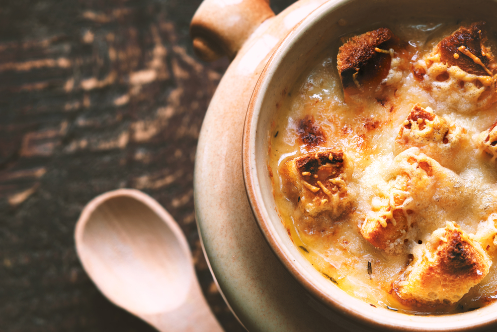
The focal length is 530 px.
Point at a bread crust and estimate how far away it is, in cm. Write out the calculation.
Position in the image: (444, 270)
Opposite edges: (405, 303), (477, 242)
Apparent size = sqrt((477 - 405)^2 + (303 - 242)^2) = 94 px
Physical size: about 2.8 cm
Depth = focal length * physical size / apparent size = 530 * 2.8 / 94 = 15.8 cm
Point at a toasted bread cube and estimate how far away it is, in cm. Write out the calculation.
Position in the image: (408, 199)
Opposite edges: (371, 243), (438, 163)
Apparent size = sqrt((438 - 371)^2 + (243 - 163)^2) = 104 px
Physical size: about 3.3 cm
Depth = focal length * physical size / apparent size = 530 * 3.3 / 104 = 16.8 cm
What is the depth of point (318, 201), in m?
0.169
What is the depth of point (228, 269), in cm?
18.5
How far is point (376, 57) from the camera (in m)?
0.176
